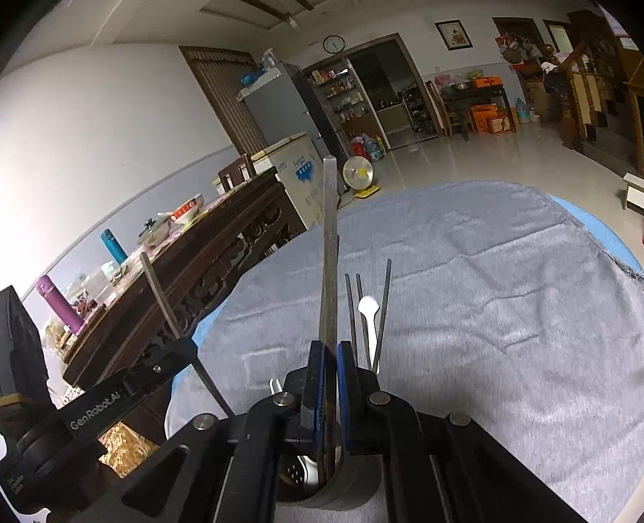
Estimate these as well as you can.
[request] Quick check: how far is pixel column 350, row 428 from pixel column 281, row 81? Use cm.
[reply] roughly 326.7cm
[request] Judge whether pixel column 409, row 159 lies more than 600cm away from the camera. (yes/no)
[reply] no
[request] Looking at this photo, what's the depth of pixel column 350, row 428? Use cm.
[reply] roughly 6.7cm
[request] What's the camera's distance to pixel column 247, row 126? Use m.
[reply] roughly 2.673m
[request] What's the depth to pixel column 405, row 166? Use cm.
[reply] roughly 318.6cm
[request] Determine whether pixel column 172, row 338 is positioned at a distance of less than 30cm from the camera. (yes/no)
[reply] no
